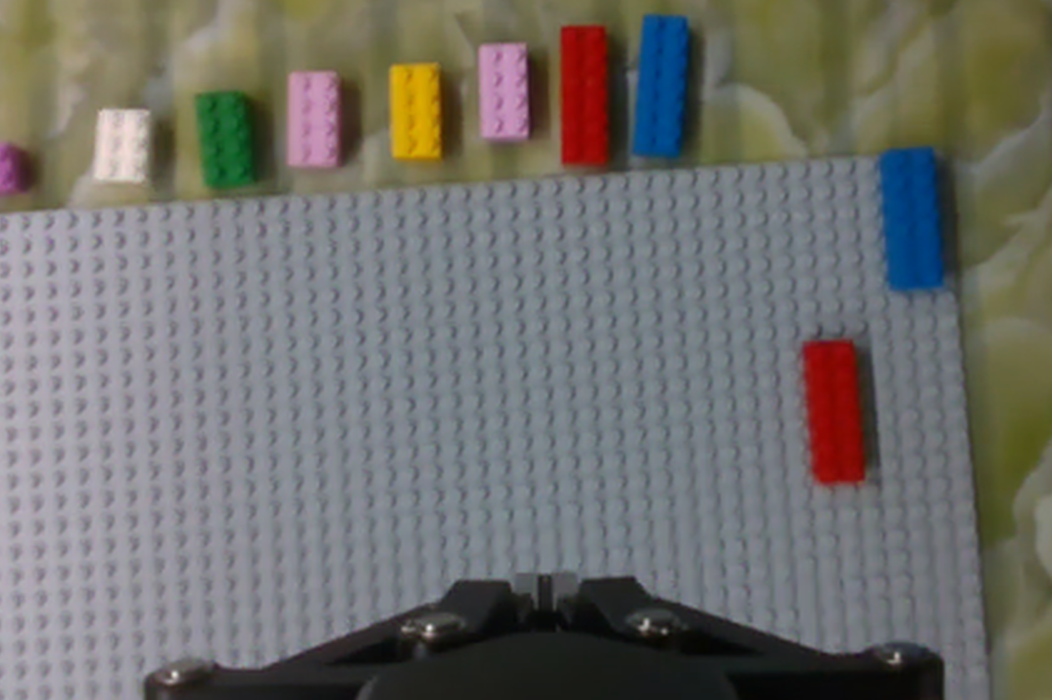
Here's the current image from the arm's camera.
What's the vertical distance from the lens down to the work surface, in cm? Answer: 39.2
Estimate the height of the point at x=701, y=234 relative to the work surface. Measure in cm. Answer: 0.0
